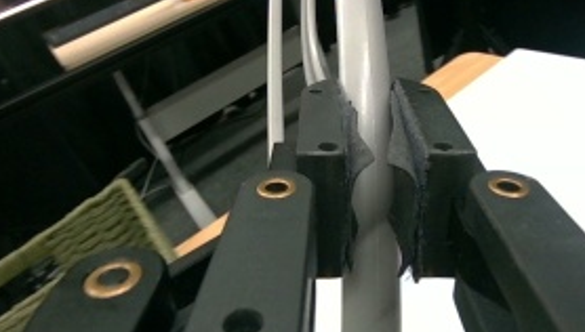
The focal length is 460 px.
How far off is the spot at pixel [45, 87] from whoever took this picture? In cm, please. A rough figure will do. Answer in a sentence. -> The estimated depth of the spot at pixel [45, 87] from the camera is 98 cm.
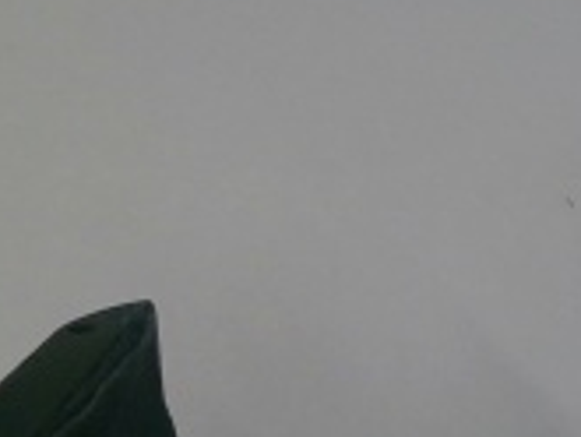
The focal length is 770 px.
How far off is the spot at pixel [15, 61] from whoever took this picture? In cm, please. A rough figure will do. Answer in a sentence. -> The estimated depth of the spot at pixel [15, 61] from the camera is 25 cm.
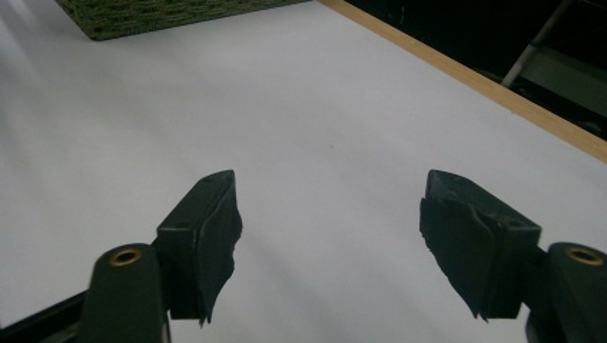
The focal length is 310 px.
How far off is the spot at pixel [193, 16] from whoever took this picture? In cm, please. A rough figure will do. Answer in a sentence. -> The estimated depth of the spot at pixel [193, 16] from the camera is 38 cm.
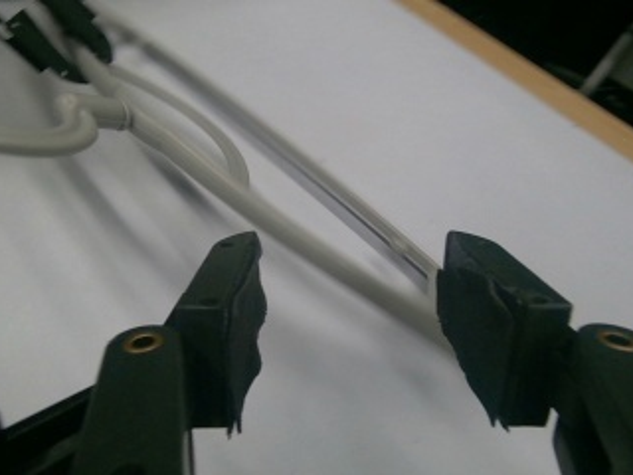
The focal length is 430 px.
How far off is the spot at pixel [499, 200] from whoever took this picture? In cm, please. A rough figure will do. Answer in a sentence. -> The estimated depth of the spot at pixel [499, 200] from the camera is 29 cm.
